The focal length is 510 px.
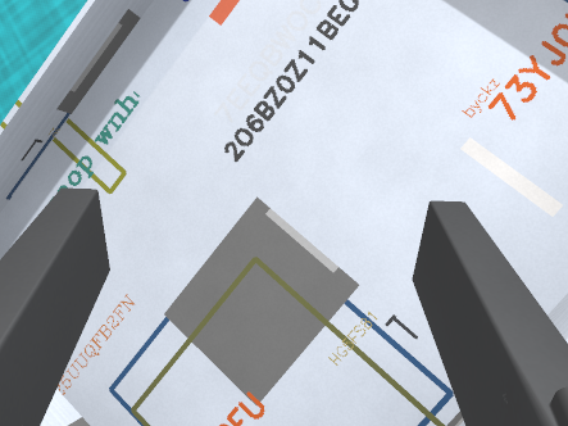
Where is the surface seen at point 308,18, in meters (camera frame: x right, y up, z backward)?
(0.008, 0.067, -0.172)

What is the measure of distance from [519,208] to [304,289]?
0.072 metres

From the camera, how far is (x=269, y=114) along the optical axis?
0.175 m

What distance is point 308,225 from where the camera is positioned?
171 mm

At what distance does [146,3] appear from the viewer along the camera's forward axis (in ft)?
0.606

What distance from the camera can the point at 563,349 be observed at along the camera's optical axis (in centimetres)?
7.2

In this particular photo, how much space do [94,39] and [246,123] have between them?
0.202ft

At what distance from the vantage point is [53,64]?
16.9cm

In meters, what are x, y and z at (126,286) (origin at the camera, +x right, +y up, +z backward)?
(-0.058, -0.027, -0.186)

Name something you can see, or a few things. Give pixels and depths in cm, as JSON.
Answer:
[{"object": "tray", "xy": [318, 167], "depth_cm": 17.0}]

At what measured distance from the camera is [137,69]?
0.187 m

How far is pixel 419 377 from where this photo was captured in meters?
0.162

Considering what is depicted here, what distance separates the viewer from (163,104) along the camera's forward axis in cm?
18.5
